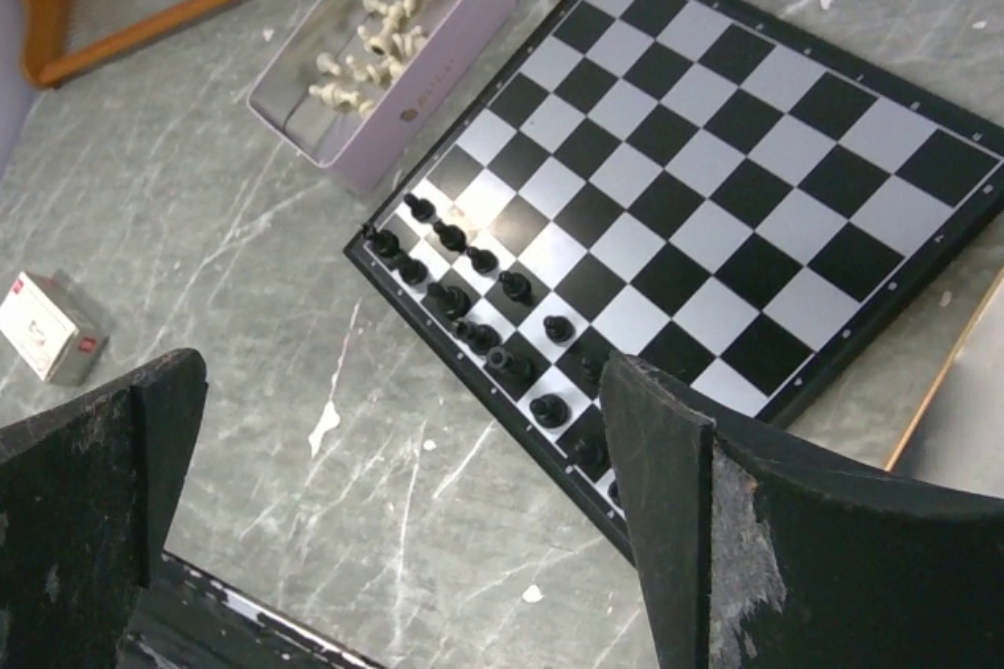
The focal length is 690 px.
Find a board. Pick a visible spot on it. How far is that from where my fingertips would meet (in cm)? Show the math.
Where the fingertips would meet: pixel (401, 372), depth ≈ 14.9 cm
Board: pixel (724, 187), depth ≈ 38.4 cm
Forward = object depth − fingertip depth = 38.4 − 14.9 = 23.5 cm
Right of the fingertips ≈ 17.2 cm
Down from the fingertips ≈ -7.4 cm
Total distance = √(forward² + right² + down²) = √(23.5² + 17.2² + (-7.4)²) = 30.0 cm
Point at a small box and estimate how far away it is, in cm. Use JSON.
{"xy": [45, 325], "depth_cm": 58.9}
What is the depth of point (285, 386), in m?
0.501
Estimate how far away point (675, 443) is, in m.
0.104
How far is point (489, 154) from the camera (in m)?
0.458
